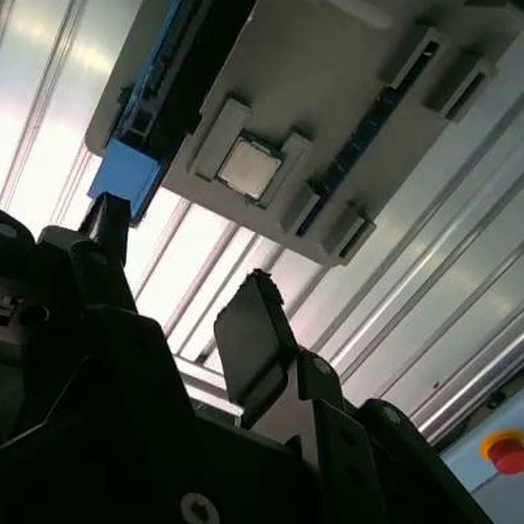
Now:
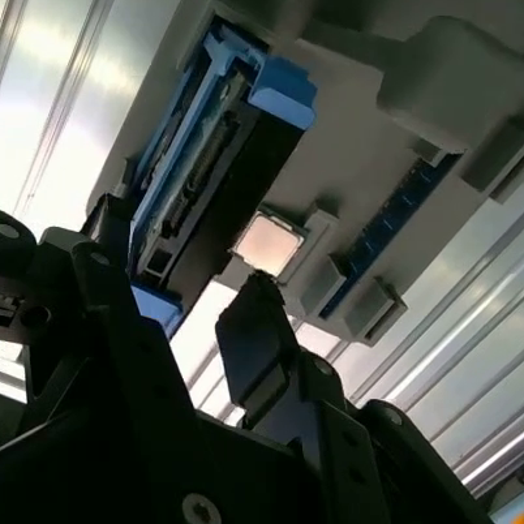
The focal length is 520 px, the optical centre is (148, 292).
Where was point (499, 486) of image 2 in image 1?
[472, 414]
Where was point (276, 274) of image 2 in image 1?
[258, 196]
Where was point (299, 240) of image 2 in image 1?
[277, 163]
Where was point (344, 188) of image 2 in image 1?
[317, 115]
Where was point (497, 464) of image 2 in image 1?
[470, 393]
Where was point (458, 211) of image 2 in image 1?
[421, 138]
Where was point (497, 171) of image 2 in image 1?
[451, 93]
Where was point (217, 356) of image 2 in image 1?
[206, 284]
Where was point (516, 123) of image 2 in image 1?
[469, 50]
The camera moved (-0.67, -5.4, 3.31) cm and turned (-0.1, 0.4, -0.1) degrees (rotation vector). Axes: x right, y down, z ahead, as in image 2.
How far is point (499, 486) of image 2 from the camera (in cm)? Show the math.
Match in image 1: (472, 414)
Lens distortion: too large to triangulate
Estimated depth ≈ 42.8 cm
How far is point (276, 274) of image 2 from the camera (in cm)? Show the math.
Match in image 1: (258, 196)
Lens distortion: small
Without the rotation = (258, 196) rotated by (0.1, -0.4, 0.1) degrees = (254, 195)
Shift in y = 195 − 274 = -79 px
Pixels from centre = 195 − 292 = -97 px
Depth = (focal length × move down − pixels from centre × move ahead) / shift = (520 × (-5.4) − (-97) × 3.31) / (-79) = (-2808 − (-321.07)) / (-79) = -2486.93 / (-79) = 31.5 cm
